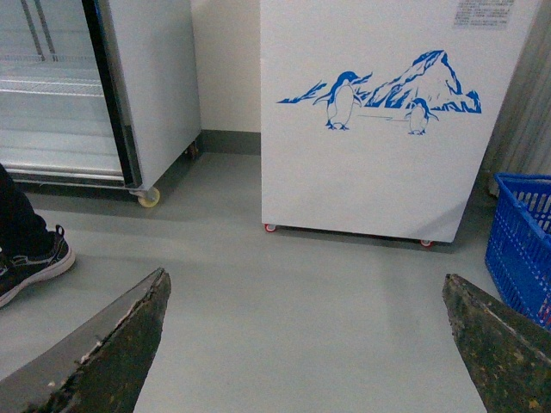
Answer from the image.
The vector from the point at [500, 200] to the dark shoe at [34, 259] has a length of 113.2 centimeters.
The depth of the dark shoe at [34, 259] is 81.5 centimeters.
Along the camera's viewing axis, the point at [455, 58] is 66.7 centimeters out.
